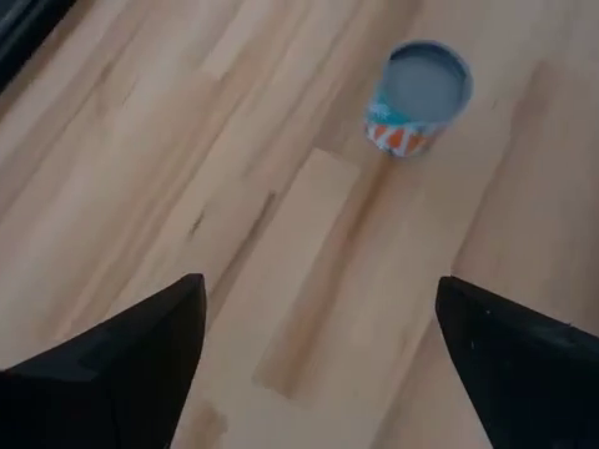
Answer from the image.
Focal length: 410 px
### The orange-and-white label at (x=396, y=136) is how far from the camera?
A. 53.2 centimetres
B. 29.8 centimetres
B

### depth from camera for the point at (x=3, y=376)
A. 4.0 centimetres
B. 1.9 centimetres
A

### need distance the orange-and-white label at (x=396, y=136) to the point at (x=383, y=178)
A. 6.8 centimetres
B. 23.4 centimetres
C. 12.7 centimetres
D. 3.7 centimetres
D

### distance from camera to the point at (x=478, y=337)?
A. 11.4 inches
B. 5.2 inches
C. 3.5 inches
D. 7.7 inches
C

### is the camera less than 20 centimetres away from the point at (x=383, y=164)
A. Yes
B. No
B

